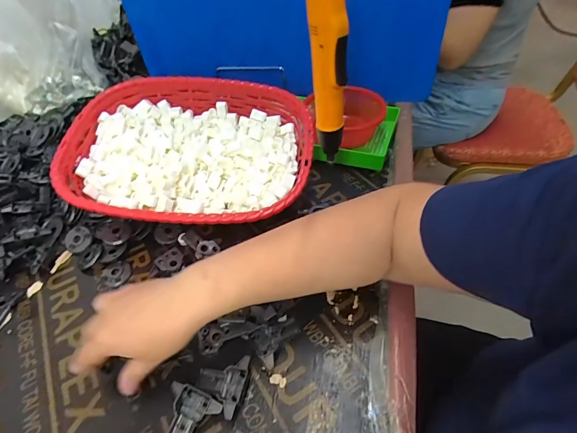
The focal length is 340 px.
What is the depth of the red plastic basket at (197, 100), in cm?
51.3
